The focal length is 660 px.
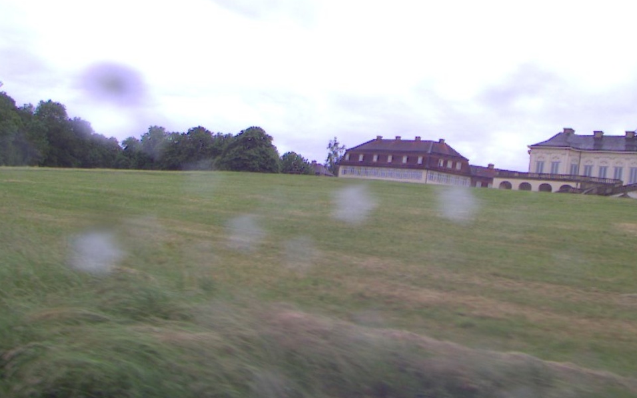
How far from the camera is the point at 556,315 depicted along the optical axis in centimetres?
809

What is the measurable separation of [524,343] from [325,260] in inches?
226

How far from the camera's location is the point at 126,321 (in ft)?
18.9

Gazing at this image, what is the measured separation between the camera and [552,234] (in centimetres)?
1735

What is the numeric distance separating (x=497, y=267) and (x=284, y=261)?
152 inches

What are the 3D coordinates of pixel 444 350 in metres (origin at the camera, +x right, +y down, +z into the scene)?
(1.04, 1.19, 5.23)

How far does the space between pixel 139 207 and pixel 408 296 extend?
1425 cm

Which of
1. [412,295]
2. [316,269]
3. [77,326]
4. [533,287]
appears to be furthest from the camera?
[316,269]

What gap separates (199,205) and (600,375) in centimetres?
1954

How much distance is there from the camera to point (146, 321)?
5.92m

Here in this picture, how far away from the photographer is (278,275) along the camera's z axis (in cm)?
996

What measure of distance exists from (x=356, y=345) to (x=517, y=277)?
262 inches

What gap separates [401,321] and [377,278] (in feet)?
10.3

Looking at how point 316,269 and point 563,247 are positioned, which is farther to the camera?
point 563,247

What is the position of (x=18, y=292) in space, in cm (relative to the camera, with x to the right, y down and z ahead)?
(-311, 95, 721)

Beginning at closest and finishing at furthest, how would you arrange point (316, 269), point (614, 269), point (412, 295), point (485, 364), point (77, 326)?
point (485, 364)
point (77, 326)
point (412, 295)
point (316, 269)
point (614, 269)

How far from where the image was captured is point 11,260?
7487 mm

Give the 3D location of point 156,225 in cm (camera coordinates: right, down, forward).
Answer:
(-401, 67, 1702)

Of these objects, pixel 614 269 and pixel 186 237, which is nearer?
pixel 614 269

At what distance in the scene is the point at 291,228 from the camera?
1711 cm

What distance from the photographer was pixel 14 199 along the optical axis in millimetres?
22719

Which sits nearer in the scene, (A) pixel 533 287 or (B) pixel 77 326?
(B) pixel 77 326

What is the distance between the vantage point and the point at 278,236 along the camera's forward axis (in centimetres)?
1556
